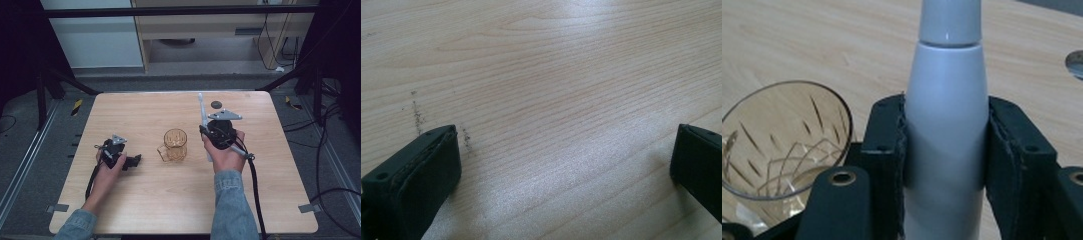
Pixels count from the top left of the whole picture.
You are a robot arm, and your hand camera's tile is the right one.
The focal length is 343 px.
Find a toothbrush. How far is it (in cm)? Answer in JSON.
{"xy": [947, 143], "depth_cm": 8.6}
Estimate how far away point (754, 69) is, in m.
0.36
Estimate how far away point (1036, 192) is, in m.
0.07
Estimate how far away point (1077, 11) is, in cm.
129.9
